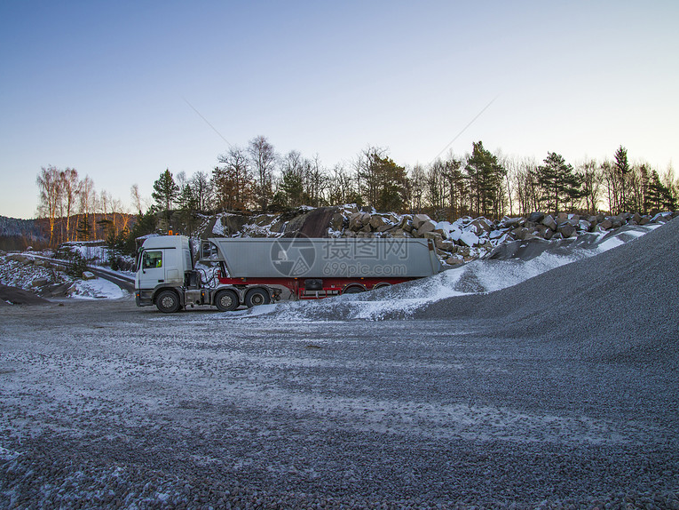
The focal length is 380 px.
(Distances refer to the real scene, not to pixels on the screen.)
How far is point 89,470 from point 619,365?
21.5 ft

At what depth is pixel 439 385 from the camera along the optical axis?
4.85 metres

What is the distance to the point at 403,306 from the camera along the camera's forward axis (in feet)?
41.8

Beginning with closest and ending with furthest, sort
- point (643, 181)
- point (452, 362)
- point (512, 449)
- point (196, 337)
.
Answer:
point (512, 449)
point (452, 362)
point (196, 337)
point (643, 181)

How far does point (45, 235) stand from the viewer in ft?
226

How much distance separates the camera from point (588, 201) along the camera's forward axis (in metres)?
50.7

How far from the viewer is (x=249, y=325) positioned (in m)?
10.9

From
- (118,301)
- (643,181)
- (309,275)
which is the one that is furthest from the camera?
(643,181)

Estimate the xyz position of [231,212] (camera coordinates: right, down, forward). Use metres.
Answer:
(-11.87, -4.62, 42.24)

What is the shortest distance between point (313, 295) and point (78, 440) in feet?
44.9

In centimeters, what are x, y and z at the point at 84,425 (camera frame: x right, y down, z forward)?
(-241, 161, 365)

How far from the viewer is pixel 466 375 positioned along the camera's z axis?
528 cm

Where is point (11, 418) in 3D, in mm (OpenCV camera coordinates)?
(-3285, 1631, 3856)

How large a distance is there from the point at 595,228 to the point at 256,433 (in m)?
28.5

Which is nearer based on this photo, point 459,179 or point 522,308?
point 522,308

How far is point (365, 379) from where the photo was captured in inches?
202

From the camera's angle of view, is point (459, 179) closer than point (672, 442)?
No

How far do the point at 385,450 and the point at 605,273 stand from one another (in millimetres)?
8927

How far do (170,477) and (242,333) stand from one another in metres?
6.80

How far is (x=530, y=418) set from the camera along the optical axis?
370 cm

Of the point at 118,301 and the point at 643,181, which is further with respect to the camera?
the point at 643,181

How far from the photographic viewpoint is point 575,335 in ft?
24.1

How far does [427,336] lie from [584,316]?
10.4ft
